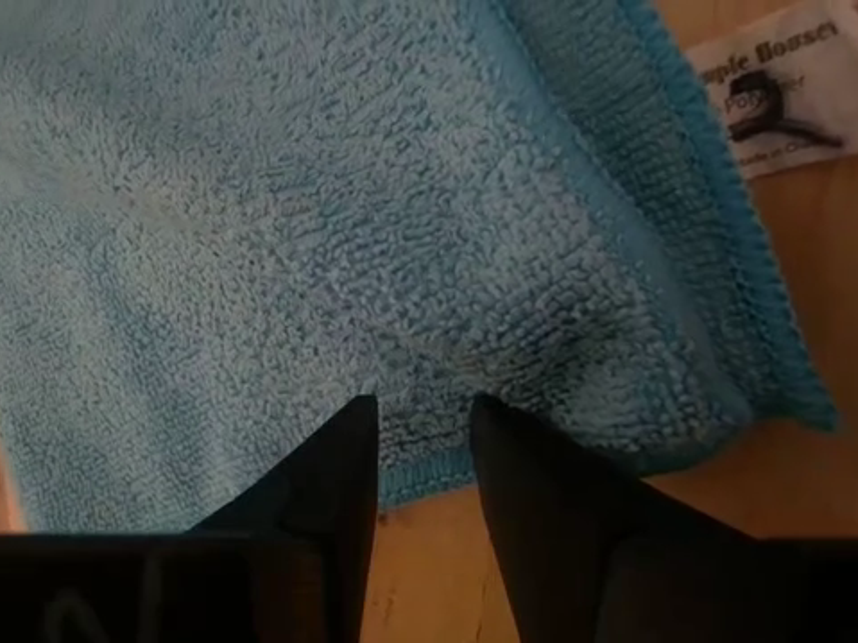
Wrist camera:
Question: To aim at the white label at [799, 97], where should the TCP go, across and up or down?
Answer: 50 millimeters to the right and 58 millimeters up to line up with the white label at [799, 97].

